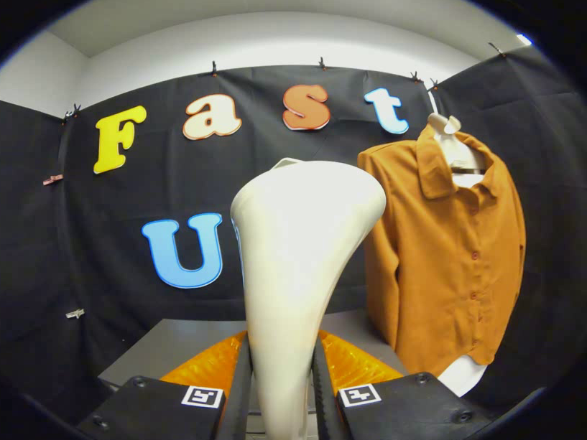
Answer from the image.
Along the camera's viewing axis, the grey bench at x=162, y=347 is 39.7cm out.
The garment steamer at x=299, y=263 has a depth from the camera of 12.0cm.
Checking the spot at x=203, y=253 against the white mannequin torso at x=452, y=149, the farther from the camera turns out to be the spot at x=203, y=253.
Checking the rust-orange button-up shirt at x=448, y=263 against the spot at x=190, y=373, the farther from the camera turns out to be the rust-orange button-up shirt at x=448, y=263.
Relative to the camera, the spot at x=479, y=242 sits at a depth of 37.2cm.
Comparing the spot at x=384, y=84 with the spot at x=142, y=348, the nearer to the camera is the spot at x=142, y=348.
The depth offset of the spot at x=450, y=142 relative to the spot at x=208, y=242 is -47.9cm.
